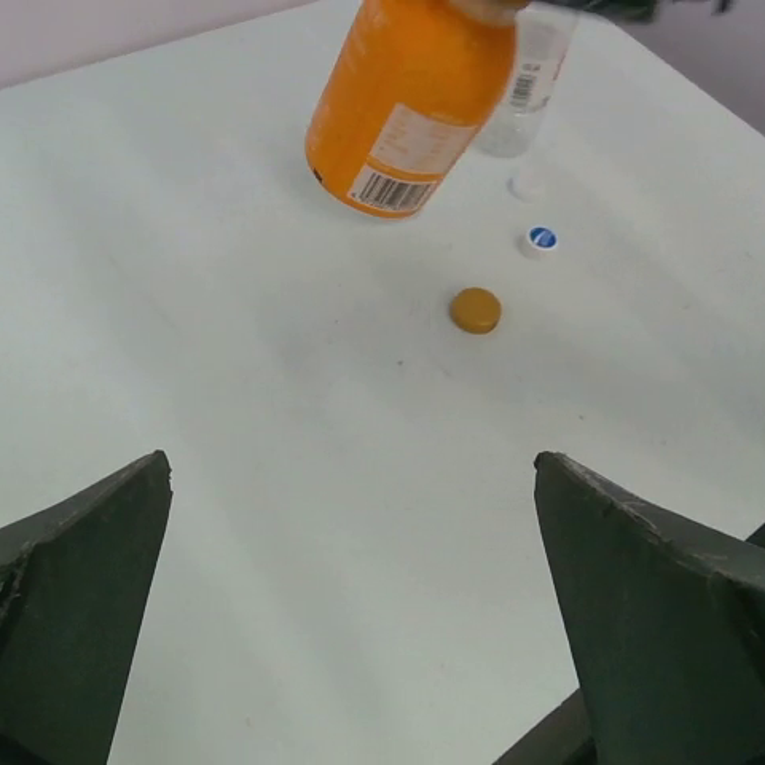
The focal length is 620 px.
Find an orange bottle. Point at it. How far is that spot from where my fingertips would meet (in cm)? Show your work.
Where the fingertips would meet: pixel (351, 461), depth ≈ 14.9 cm
Orange bottle: pixel (423, 67), depth ≈ 21.6 cm
Forward = object depth − fingertip depth = 21.6 − 14.9 = 6.7 cm
Right of the fingertips ≈ 2.4 cm
Down from the fingertips ≈ -12.9 cm
Distance = √(forward² + right² + down²) = √(6.7² + 2.4² + (-12.9)²) = 14.7 cm
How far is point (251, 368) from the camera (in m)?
0.473
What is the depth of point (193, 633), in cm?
37.8
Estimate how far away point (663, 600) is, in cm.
8.6
